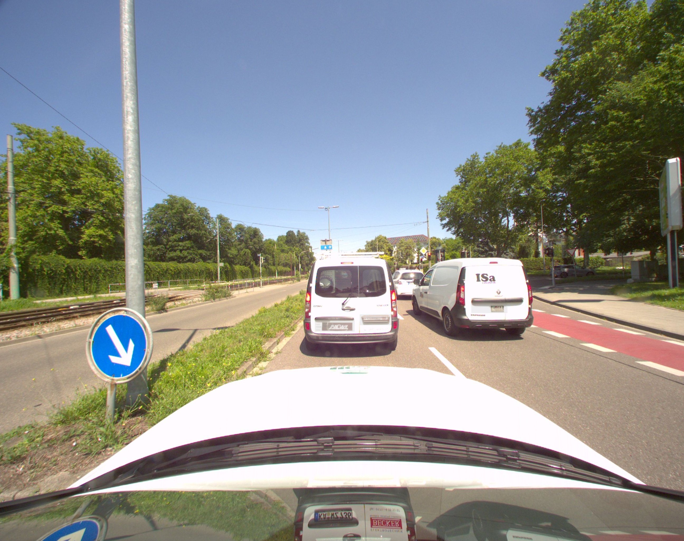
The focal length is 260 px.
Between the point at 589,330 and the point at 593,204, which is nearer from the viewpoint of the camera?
the point at 589,330

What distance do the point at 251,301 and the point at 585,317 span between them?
557 inches

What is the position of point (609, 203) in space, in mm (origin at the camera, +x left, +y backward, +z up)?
(-15698, -15261, 3836)

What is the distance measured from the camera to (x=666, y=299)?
353 inches

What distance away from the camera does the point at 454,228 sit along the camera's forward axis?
45.8 m

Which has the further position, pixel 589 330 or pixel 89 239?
pixel 89 239

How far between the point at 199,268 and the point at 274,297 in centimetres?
2716

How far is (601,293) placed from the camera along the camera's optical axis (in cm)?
1254

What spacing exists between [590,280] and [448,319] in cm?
2350

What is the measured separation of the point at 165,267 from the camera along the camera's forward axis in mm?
30088

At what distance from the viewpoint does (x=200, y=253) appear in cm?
4218

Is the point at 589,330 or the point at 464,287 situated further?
the point at 589,330

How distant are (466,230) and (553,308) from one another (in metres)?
33.9

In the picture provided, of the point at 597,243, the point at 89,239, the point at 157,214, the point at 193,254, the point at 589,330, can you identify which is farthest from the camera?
the point at 157,214

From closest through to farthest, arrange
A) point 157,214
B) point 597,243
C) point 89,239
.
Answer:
point 597,243
point 89,239
point 157,214

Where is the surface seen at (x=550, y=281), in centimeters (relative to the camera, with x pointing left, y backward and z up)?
(-1924, -2416, -117)

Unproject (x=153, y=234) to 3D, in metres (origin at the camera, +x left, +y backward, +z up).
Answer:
(33.34, -44.06, 5.87)

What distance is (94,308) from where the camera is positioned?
13700mm

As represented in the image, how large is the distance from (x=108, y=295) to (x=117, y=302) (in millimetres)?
8378

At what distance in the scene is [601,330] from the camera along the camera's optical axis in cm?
607

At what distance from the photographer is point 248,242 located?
64449 millimetres

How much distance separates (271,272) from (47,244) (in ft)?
172

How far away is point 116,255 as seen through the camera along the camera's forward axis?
2475cm
